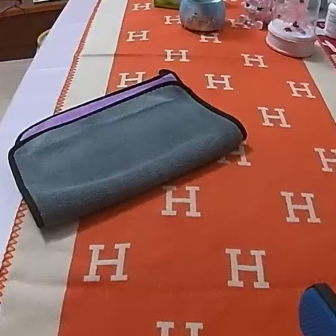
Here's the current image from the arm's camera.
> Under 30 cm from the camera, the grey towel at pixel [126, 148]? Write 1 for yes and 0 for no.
0
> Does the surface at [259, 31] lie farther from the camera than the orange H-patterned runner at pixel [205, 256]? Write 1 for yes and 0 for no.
1
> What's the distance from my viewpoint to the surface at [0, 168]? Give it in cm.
46.9
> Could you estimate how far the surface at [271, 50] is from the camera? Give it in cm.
70.2
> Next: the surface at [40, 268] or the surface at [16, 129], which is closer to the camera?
surface at [40, 268]
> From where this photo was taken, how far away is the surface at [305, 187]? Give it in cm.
45.0
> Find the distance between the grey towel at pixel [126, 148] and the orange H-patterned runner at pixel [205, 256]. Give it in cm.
18.4
